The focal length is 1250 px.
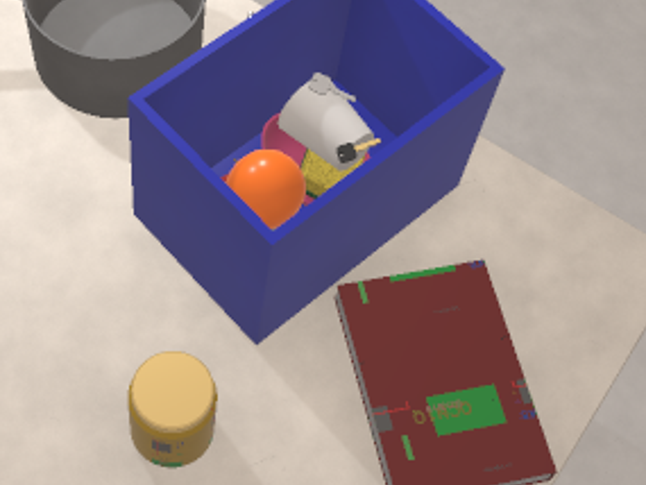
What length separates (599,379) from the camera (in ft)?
4.272

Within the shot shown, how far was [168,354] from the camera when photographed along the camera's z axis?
45.08 inches

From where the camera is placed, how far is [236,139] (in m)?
1.361

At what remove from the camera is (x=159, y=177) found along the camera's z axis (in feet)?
3.942

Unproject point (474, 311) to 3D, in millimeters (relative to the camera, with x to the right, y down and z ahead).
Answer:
(155, 71, 1292)

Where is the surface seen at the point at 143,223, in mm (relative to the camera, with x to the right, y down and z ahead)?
(-191, -21, 1323)

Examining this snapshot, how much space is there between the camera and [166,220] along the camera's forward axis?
126.2 cm

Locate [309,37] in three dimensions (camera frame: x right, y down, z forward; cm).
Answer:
(-1.5, -21.5, 130.6)

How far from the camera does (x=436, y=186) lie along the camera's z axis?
1332 millimetres

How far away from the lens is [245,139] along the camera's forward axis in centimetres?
137.9

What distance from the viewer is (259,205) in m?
1.188

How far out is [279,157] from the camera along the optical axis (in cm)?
120.3
